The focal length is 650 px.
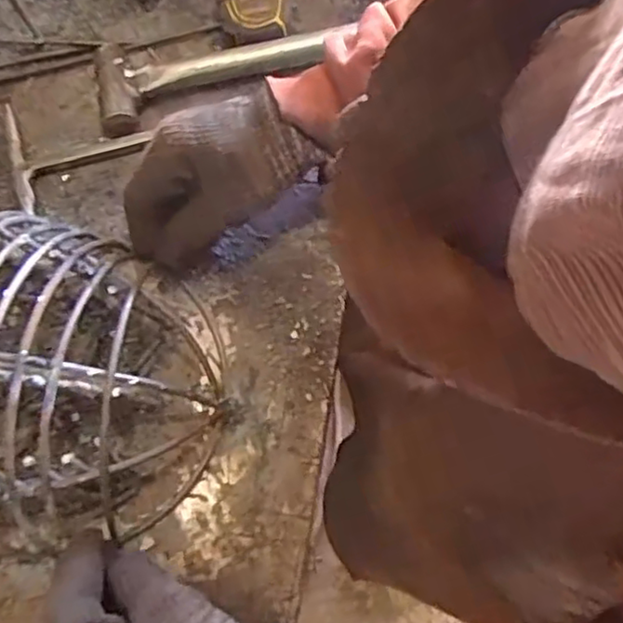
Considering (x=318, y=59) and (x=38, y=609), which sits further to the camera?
(x=318, y=59)

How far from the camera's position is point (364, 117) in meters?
0.236

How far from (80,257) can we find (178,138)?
0.333 ft

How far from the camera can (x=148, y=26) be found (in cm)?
55.3

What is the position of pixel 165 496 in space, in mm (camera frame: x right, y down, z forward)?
(-100, 125, 447)

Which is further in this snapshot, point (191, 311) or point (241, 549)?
point (191, 311)

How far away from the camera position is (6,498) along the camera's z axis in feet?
1.226

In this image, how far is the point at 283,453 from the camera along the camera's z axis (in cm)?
45.1

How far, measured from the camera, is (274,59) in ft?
1.744

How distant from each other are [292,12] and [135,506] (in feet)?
1.369

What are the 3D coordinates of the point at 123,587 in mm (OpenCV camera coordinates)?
(-106, 155, 370)

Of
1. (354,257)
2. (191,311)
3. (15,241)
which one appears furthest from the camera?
(191,311)

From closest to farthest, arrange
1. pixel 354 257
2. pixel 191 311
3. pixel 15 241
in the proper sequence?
1. pixel 354 257
2. pixel 15 241
3. pixel 191 311

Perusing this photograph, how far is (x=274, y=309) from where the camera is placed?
48.3 cm

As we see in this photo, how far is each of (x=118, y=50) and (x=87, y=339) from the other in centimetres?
24.3

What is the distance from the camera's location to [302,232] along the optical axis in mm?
499

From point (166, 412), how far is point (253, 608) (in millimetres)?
141

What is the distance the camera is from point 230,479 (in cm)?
44.7

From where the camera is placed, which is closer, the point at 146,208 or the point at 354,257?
the point at 354,257

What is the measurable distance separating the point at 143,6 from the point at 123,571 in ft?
1.499

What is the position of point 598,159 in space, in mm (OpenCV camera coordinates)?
(56, -30, 129)

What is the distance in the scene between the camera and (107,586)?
0.376m

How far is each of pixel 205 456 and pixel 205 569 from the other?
0.072 meters
